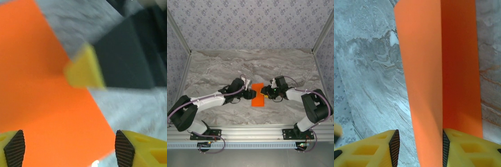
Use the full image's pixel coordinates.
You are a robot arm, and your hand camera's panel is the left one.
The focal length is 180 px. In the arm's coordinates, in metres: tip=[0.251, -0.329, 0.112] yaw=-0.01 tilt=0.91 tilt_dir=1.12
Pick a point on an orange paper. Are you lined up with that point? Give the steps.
Orange paper: pixel (29, 78)
Spot straight below the gripper: (22, 139)
Gap right in the image ≈ 0.001 m
Gap up in the image ≈ 0.063 m
Image right, in the arm's axes = (cos(yaw), sin(yaw)) = (cos(-0.01), sin(-0.01)) = (1.000, -0.010)
Image up, in the arm's axes = (-sin(yaw), cos(yaw)) = (0.010, 1.000)
Move = gap right · image right + gap up · image up = 0.001 · (1.000, -0.010) + 0.063 · (0.010, 1.000) = (0.002, 0.063) m
Goal = tip + move = (0.251, -0.329) + (0.002, 0.063) = (0.253, -0.266) m
Length of the move = √(0.002² + 0.063²) = 0.063 m
Lined up (within 0.02 m)? 0.063 ≥ 0.02, so no
